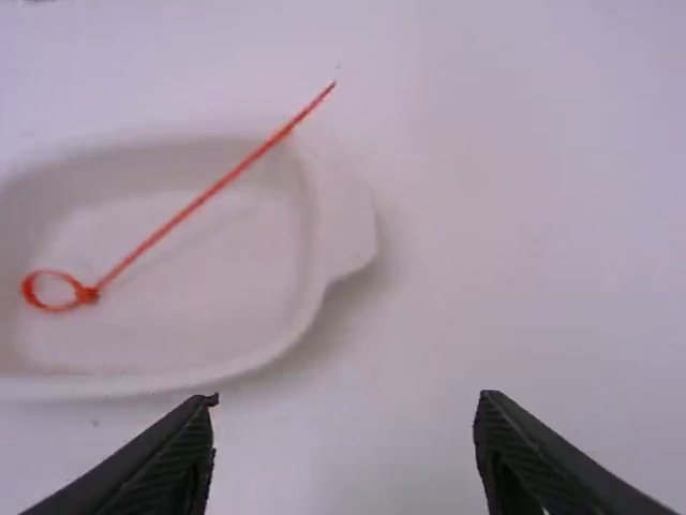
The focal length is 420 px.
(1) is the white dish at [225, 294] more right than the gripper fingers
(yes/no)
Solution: No
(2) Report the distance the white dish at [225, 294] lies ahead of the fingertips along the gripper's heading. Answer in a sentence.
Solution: I'd say 5.0 in.
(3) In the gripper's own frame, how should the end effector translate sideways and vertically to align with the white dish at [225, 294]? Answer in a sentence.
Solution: Go 2.6 in left and 1.7 in down.
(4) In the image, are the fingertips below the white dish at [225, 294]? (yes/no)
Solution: Yes.
